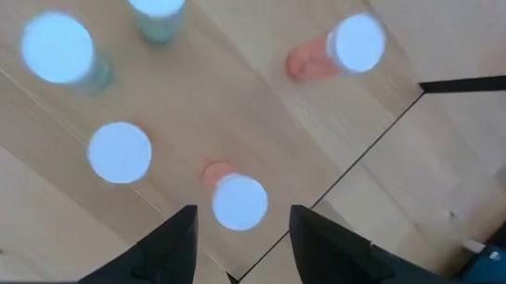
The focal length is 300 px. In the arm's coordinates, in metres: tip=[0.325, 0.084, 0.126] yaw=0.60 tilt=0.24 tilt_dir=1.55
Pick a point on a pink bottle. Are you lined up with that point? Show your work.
Pink bottle: pixel (239, 200)
Going straight down, the gripper lands at: (233, 193)
Gap right in the image ≈ 0.003 m
Gap up in the image ≈ -0.004 m
Image right, in the arm's axes = (cos(yaw), sin(yaw)) = (cos(0.60), sin(0.60)) = (0.825, 0.565)
Image up, in the arm's axes = (-sin(yaw), cos(yaw)) = (-0.565, 0.825)
Move = gap right * image right + gap up * image up = 0.003 * (0.825, 0.565) + (-0.004) * (-0.565, 0.825) = (0.005, -0.002) m
Target = tip + move = (0.325, 0.084) + (0.005, -0.002) = (0.330, 0.082) m
Length of the move = sqrt(0.005^2 + (-0.002)^2) = 0.005 m
Lined up (within 0.02 m)? 0.005 < 0.02, so yes
